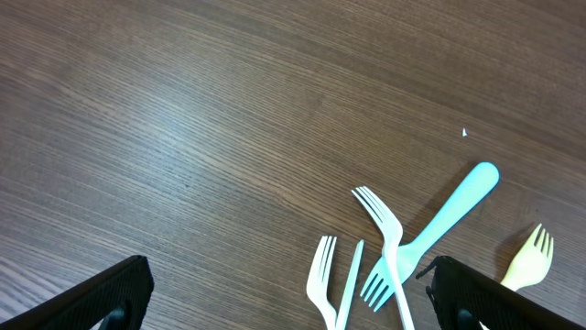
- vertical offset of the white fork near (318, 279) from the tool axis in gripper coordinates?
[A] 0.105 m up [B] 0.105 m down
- B
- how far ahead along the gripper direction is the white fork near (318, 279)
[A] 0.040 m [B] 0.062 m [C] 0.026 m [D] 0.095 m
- D
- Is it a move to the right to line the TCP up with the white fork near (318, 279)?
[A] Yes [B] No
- A
